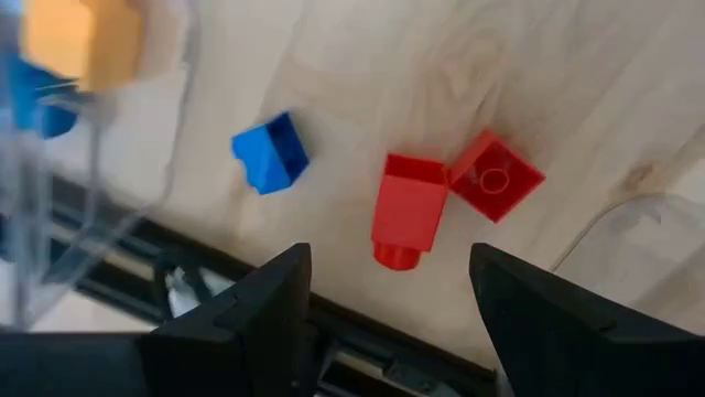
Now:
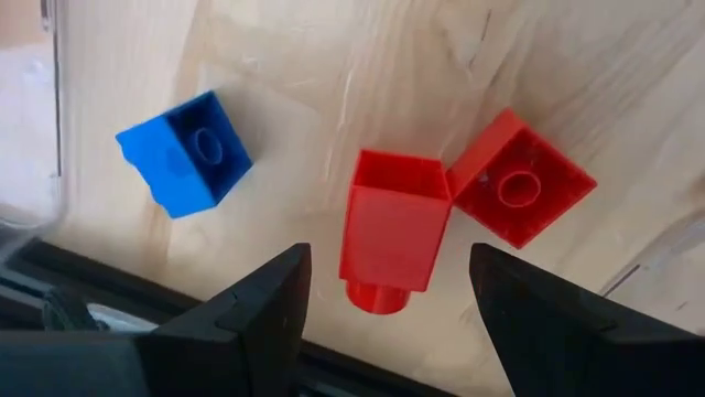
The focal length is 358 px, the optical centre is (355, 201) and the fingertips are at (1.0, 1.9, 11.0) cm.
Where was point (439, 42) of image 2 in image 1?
[442, 82]
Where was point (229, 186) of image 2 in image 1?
[297, 176]
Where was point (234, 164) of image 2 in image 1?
[298, 161]
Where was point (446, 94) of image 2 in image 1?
[447, 117]
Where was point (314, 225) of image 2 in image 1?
[350, 208]
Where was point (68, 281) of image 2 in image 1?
[169, 246]
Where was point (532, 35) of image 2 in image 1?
[503, 80]
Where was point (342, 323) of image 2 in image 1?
[364, 289]
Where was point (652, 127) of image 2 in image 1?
[589, 141]
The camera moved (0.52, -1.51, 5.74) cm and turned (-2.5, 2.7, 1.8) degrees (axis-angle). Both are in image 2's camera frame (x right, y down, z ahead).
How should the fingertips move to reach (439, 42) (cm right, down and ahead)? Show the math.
Same point in image 1: (442, 82)
Lens distortion: small
Corrected for the turn = (442, 82) rotated by (2.5, -2.7, -1.8) degrees = (422, 63)
Shift in y = 63 - 42 = 21 px
Pixels from centre = 63 - 201 = -138 px
Depth = (focal length * move down - pixels from centre * move ahead) / shift = (358 * (-1.51) - (-138) * 5.74) / 21 = (-540.58 - (-792.12)) / 21 = 251.54 / 21 = 12.0 cm
Right of the camera = (x - centre x) * depth / focal length = (439 - 355) * 12.0 / 358 = 2.8 cm
Down from the camera = (y - centre y) * depth / focal length = (42 - 201) * 12.0 / 358 = -5.3 cm
From the fingertips = (right, down, depth) - fingertips = (2.8, -5.3, 12.0) - (1.0, 1.9, 11.0) = (1.8, -7.2, 1.0) cm
If I closed now, would that point be between the fingertips? no
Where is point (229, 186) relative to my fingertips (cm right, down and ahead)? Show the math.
Same point in image 1: (297, 176)
Lens distortion: small
Corrected for the turn = (297, 176) rotated by (2.5, -2.7, -1.8) degrees = (278, 162)
Shift in x = 278 - 229 = 49 px
Pixels from centre = 278 - 355 = -77 px
Depth = (focal length * move right - pixels from centre * move ahead) / shift = (358 * 0.52 - (-77) * 5.74) / 49 = (186.16 - (-441.98)) / 49 = 628.14 / 49 = 12.8 cm
Right of the camera = (x - centre x) * depth / focal length = (229 - 355) * 12.8 / 358 = -4.5 cm
Down from the camera = (y - centre y) * depth / focal length = (186 - 201) * 12.8 / 358 = -0.5 cm
From the fingertips = (right, down, depth) - fingertips = (-4.5, -0.5, 12.8) - (1.0, 1.9, 11.0) = (-5.5, -2.4, 1.8) cm
If I closed now, would that point be between the fingertips? no
